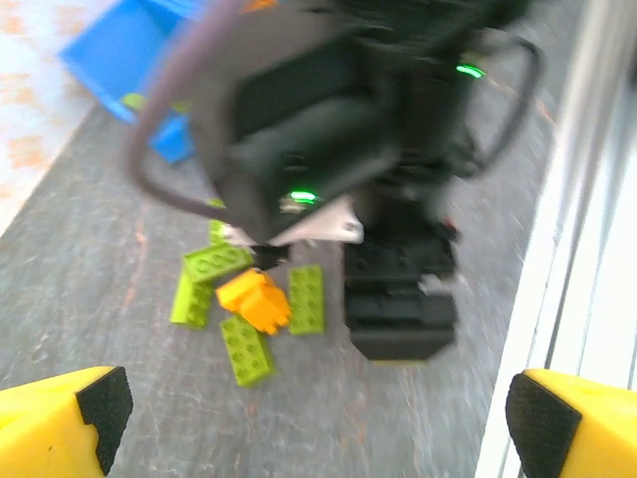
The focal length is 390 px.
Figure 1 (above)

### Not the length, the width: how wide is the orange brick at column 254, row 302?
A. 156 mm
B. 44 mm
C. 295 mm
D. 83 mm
B

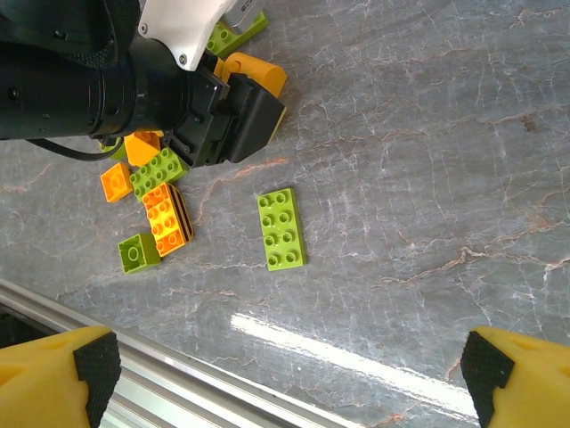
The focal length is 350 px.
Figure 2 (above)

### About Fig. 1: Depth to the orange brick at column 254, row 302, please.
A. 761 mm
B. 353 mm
B

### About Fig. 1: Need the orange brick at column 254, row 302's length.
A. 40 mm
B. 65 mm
B

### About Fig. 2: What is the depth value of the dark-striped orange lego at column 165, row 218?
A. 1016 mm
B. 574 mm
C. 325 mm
C

